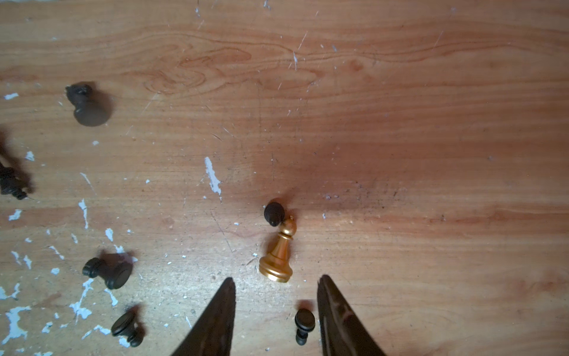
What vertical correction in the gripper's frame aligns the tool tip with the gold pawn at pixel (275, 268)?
The TCP, moving up or down in the end effector's frame to center on the gold pawn at pixel (275, 268), needs to go 3.0 centimetres down.
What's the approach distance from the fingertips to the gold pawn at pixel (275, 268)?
The gold pawn at pixel (275, 268) is 3.5 centimetres ahead.
